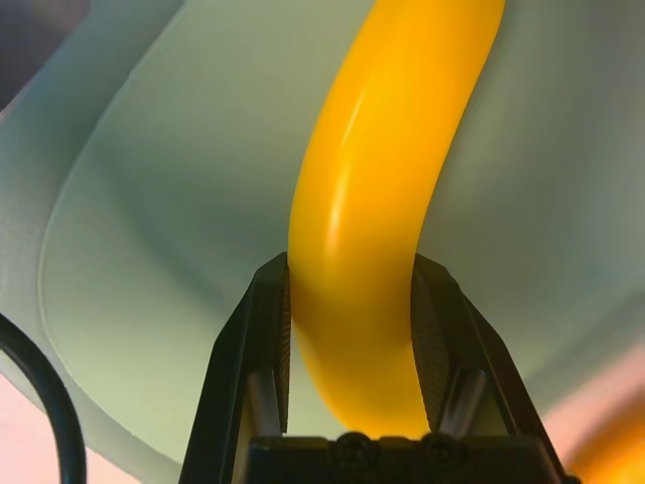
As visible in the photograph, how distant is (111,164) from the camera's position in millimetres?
136

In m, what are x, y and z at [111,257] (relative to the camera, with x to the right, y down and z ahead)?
(-0.076, 0.006, 0.145)

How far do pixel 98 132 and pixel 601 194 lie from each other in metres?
0.18

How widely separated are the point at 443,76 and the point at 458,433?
89mm

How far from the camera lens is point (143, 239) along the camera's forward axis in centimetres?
14.4

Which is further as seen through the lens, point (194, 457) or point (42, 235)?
point (42, 235)

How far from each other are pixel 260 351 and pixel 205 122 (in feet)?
0.28

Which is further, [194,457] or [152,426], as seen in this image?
[152,426]

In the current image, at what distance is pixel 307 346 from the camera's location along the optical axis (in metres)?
0.12

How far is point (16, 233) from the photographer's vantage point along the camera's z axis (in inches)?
5.61

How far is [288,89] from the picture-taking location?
130 mm

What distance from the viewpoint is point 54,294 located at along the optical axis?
149mm

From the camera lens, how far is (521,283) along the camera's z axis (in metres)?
0.15

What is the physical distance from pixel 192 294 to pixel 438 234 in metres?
0.09

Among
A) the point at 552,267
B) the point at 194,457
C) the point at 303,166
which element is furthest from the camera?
the point at 552,267

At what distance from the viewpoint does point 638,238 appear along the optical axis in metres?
0.14

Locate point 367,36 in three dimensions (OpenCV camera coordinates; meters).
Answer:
(0.013, -0.053, 0.103)

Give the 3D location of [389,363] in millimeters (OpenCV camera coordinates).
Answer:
(22, 38, 123)

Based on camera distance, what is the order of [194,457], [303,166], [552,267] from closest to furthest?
[194,457], [303,166], [552,267]

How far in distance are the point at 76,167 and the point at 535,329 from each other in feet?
0.59

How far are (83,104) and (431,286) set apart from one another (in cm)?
12.5

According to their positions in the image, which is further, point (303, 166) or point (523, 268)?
point (523, 268)

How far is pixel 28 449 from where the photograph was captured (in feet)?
0.58
